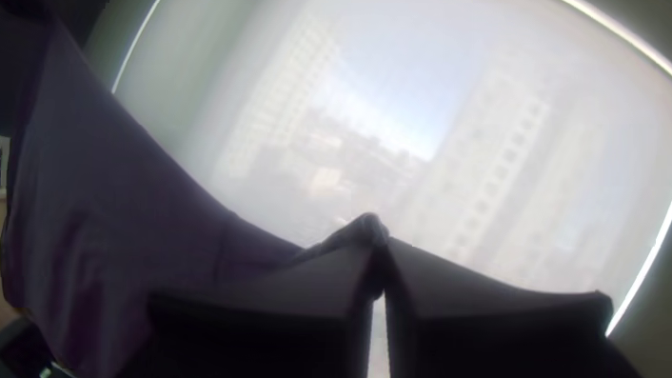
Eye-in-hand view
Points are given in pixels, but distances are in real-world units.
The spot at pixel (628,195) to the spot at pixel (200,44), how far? 1.345 meters
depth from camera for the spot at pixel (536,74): 0.642 meters
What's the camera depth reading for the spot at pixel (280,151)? 0.853 meters
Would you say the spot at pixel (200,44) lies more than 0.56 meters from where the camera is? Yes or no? Yes
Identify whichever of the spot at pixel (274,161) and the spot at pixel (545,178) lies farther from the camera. The spot at pixel (274,161)
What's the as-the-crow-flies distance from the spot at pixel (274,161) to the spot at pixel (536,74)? 0.703 meters
